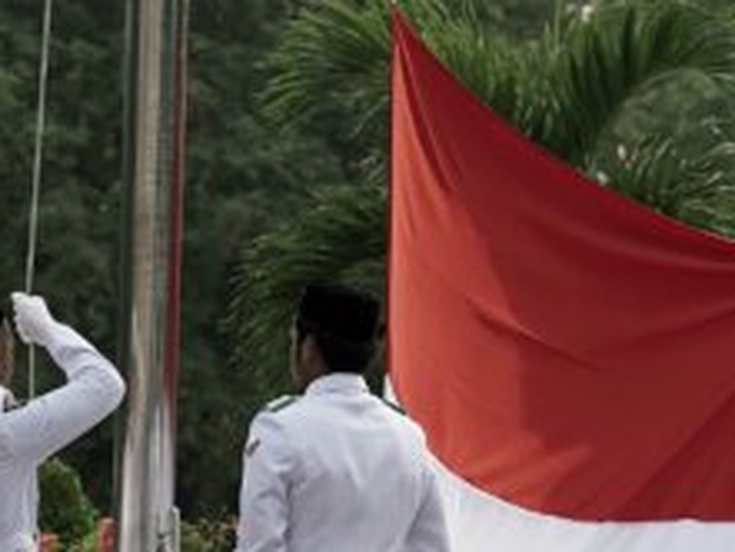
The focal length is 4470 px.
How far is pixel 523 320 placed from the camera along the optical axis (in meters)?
13.8

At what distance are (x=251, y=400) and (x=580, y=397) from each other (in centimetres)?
3038

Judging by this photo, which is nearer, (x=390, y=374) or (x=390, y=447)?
(x=390, y=447)

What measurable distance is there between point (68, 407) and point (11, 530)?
459mm

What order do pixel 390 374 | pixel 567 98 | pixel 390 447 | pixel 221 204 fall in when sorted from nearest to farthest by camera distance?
1. pixel 390 447
2. pixel 390 374
3. pixel 567 98
4. pixel 221 204

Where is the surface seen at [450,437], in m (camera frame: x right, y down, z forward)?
(0.25, 0.49, 13.71)

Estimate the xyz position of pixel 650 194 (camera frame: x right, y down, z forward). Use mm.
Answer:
(1331, -384, 21179)

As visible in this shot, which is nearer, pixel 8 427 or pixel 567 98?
pixel 8 427

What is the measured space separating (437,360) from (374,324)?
6.91 feet

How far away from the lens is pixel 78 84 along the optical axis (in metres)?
45.8

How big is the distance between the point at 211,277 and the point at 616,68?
2382 centimetres

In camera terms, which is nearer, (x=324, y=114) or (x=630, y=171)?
(x=630, y=171)

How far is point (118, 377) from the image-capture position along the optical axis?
11589mm

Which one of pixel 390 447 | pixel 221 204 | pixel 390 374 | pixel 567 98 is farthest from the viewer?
pixel 221 204

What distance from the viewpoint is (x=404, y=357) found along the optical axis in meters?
13.8

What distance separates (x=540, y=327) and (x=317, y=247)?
7775 millimetres

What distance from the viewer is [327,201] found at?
2158 cm

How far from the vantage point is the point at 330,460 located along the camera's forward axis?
11.4m

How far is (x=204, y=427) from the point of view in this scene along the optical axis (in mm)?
44526

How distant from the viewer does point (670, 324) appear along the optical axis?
44.5 feet

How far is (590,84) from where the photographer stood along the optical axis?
21.2 m

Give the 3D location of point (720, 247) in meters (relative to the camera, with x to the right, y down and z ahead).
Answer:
(1.05, -0.08, 13.44)

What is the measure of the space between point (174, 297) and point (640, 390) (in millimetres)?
1466
